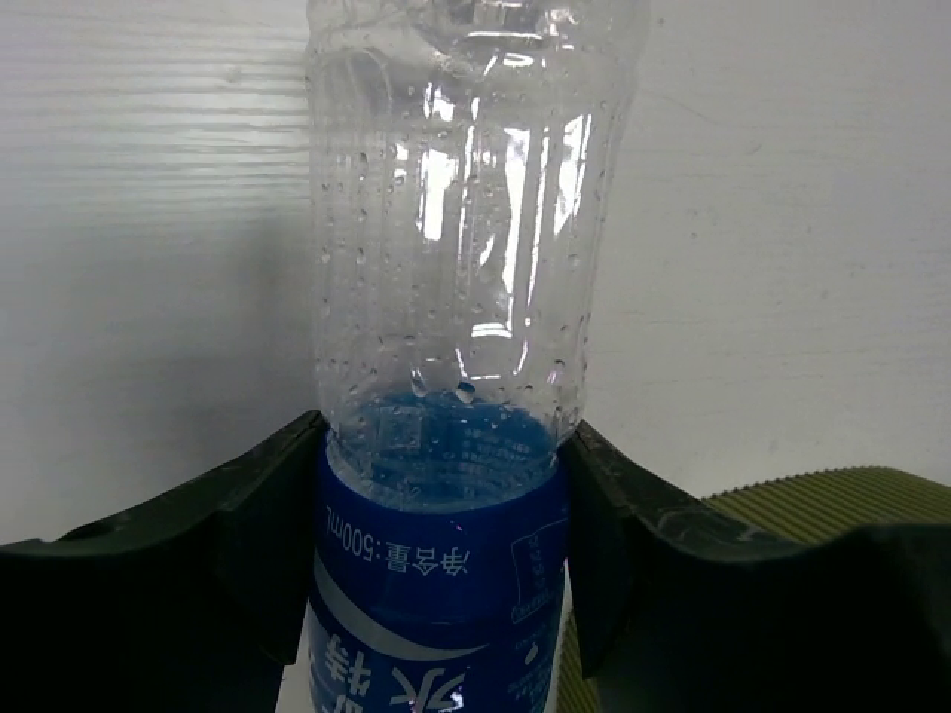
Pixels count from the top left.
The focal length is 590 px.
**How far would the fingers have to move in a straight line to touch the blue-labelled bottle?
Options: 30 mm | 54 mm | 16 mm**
54 mm

